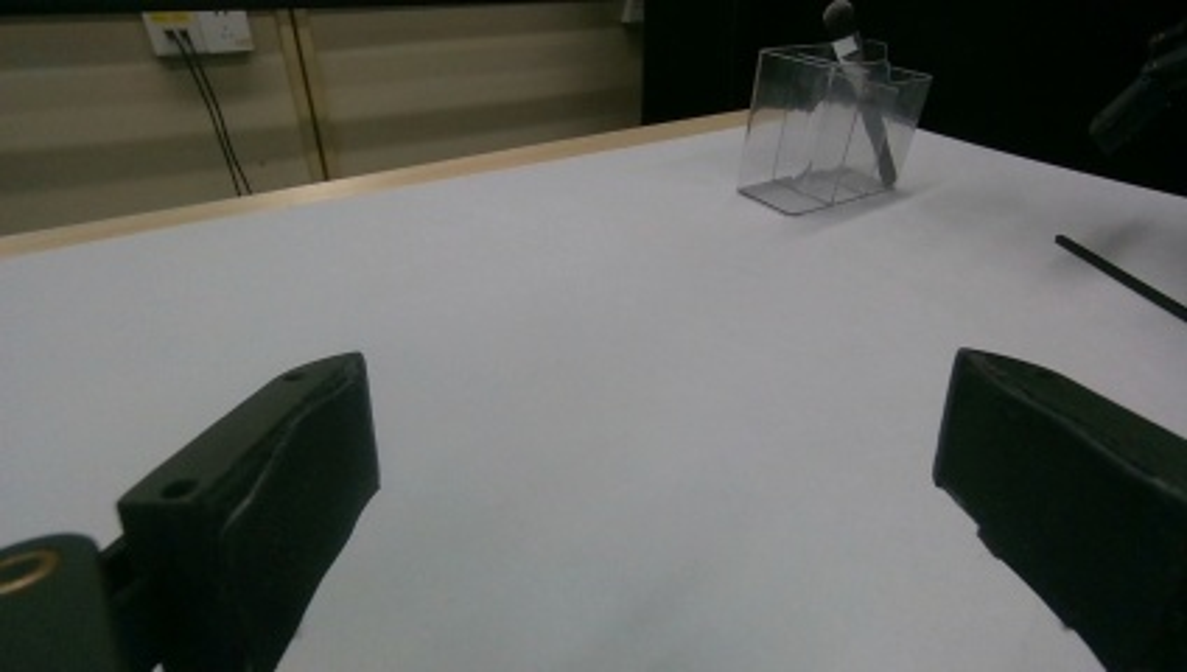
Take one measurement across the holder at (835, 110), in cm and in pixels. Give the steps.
Real size ≈ 9.6 cm
Opposite edges: (821, 205), (846, 61)
Size in the image = √((846 − 821)² + (205 − 61)²) = 146 px
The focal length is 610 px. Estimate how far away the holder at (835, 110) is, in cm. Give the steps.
Distance from the camera = focal length × real size ÷ size in the image = 610 × 9.6 ÷ 146 = 40.1 cm
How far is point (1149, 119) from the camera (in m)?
0.365
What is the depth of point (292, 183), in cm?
140.1
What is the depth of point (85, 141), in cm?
112.7
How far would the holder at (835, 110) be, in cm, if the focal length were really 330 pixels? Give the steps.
Distance from the camera = focal length × real size ÷ size in the image = 330 × 9.6 ÷ 146 = 21.7 cm
